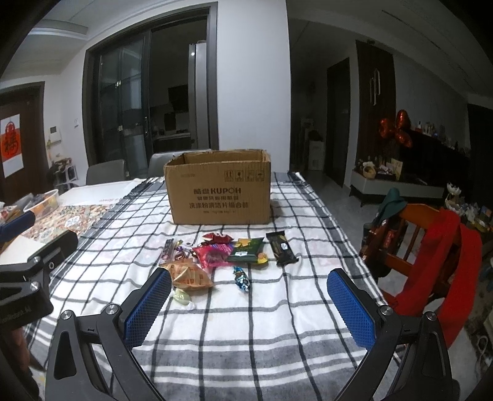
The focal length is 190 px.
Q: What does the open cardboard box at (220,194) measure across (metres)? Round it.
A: 0.23
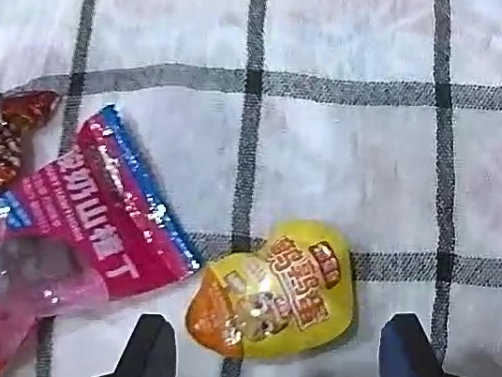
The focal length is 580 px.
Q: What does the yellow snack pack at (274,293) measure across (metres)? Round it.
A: 0.04
